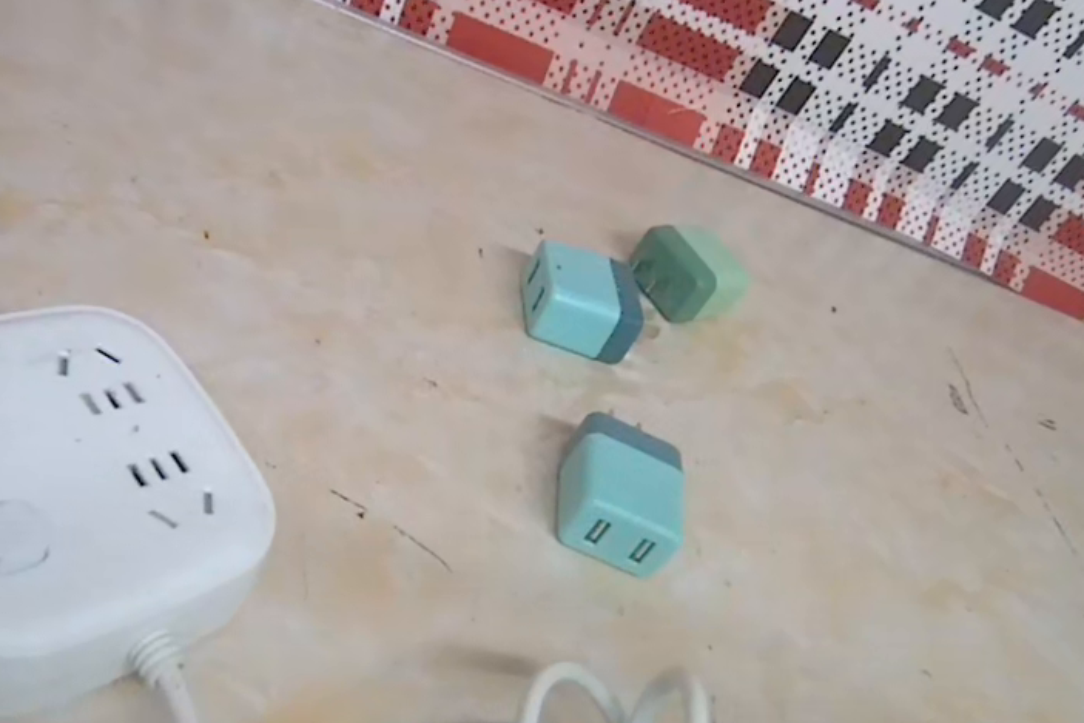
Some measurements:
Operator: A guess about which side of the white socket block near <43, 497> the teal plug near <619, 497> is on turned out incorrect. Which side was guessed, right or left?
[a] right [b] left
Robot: b
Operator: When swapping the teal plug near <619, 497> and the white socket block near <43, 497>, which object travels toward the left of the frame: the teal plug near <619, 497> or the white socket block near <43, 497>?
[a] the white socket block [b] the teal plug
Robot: b
